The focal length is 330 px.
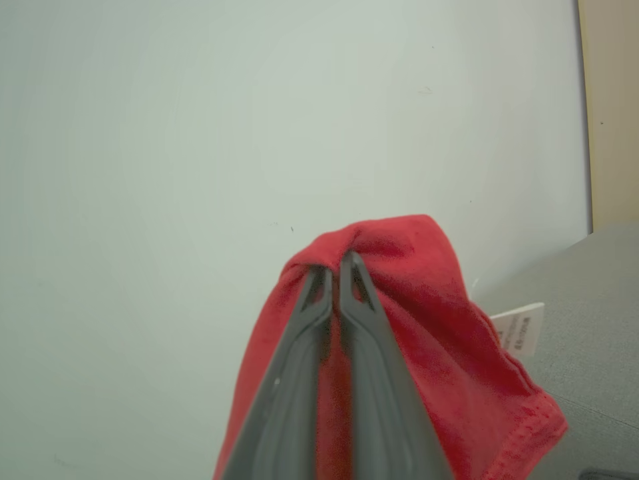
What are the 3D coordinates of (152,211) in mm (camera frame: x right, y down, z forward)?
(-239, -40, 471)

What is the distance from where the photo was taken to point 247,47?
546mm

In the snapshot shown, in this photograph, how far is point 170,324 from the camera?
1.564 ft

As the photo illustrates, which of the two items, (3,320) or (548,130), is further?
(548,130)

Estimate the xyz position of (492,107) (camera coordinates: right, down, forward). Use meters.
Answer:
(0.486, -0.371, 0.890)

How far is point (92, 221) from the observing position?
43.2 centimetres

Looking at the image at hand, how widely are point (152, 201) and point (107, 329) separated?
0.186 m

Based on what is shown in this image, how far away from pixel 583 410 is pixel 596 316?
20.3 centimetres

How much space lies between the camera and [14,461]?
372mm

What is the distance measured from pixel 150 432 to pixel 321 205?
0.459 m

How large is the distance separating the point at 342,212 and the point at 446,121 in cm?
39.5

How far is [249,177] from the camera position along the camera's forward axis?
54.9cm

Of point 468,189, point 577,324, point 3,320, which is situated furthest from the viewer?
point 468,189

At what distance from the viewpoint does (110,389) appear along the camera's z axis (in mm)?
433

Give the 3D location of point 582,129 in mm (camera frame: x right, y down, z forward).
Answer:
(853, -360, 1001)

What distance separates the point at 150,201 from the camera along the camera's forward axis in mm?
469

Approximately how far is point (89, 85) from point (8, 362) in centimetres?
36.4

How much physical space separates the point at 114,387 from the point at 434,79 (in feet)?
2.894

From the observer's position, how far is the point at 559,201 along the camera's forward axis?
3.522ft

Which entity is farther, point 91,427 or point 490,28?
point 490,28

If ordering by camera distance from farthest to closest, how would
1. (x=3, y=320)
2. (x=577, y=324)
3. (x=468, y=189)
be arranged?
(x=468, y=189) > (x=577, y=324) > (x=3, y=320)

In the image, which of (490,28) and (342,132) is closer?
(342,132)

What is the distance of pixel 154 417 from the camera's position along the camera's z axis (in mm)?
460
